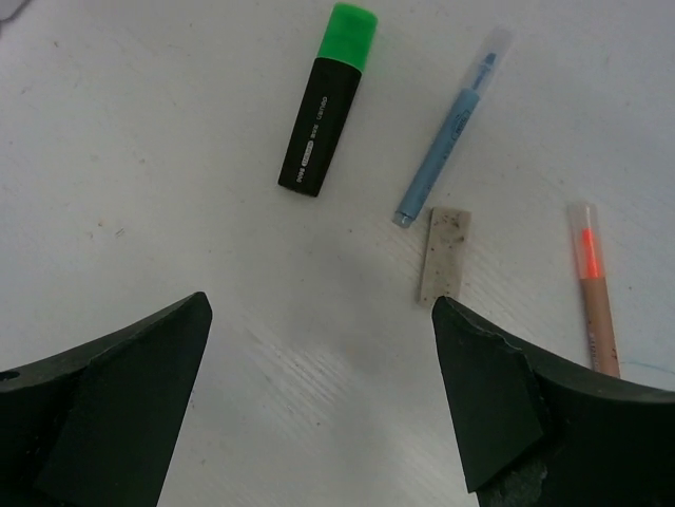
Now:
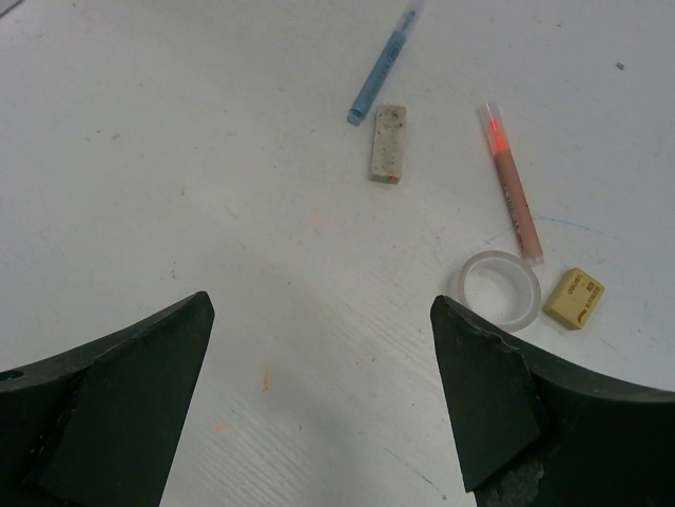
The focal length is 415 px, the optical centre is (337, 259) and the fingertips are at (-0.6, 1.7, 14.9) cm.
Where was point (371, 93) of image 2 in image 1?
[425, 188]
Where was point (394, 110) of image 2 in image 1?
[455, 216]
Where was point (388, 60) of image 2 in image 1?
[452, 138]
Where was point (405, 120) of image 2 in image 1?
[468, 230]
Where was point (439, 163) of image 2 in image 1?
[507, 283]
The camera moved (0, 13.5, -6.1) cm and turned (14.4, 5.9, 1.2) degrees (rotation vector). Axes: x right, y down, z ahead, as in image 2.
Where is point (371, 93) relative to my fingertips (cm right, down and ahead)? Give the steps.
Same point in image 1: (425, 188)
Lens distortion: small
Corrected for the turn = (425, 188) rotated by (-14.4, -5.9, -1.2) degrees = (380, 292)
Disparity in y = 292 - 93 = 199 px
Pixels from centre = 292 - 259 = 33 px
Depth = (focal length * move down - pixels from centre * move ahead) / disparity = (415 * 13.5 - 33 * (-6.1)) / 199 = (5602.5 - (-201.3)) / 199 = 5803.8 / 199 = 29.2 cm
Right of the camera = (x - centre x) * depth / focal length = (371 - 337) * 29.2 / 415 = 2.4 cm
Down from the camera = (y - centre y) * depth / focal length = (93 - 259) * 29.2 / 415 = -11.7 cm
From the fingertips = (right, down, depth) - fingertips = (2.4, -11.7, 29.2) - (-0.6, 1.7, 14.9) = (3.0, -13.4, 14.3) cm
Between the fingers? no
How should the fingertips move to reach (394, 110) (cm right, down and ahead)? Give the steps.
Same point in image 1: (455, 216)
Lens distortion: small
Corrected for the turn = (455, 216) rotated by (-14.4, -5.9, -1.2) degrees = (410, 319)
Disparity in y = 319 - 110 = 209 px
Pixels from centre = 319 - 259 = 60 px
Depth = (focal length * move down - pixels from centre * move ahead) / disparity = (415 * 13.5 - 60 * (-6.1)) / 209 = (5602.5 - (-366)) / 209 = 5968.5 / 209 = 28.6 cm
Right of the camera = (x - centre x) * depth / focal length = (394 - 337) * 28.6 / 415 = 3.9 cm
Down from the camera = (y - centre y) * depth / focal length = (110 - 259) * 28.6 / 415 = -10.3 cm
From the fingertips = (right, down, depth) - fingertips = (3.9, -10.3, 28.6) - (-0.6, 1.7, 14.9) = (4.5, -12.0, 13.7) cm
Between the fingers? no
